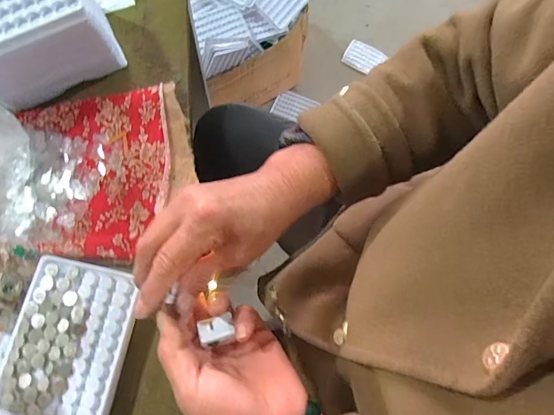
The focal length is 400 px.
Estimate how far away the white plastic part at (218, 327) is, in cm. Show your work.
Edges: (197, 334), (234, 326)
Physical size ≈ 2.8 cm
Size in the image = sqrt((234 - 197)^2 + (334 - 326)^2) = 38 px
Distance from the camera = focal length * physical size / size in the image = 400 * 2.8 / 38 = 29.5 cm
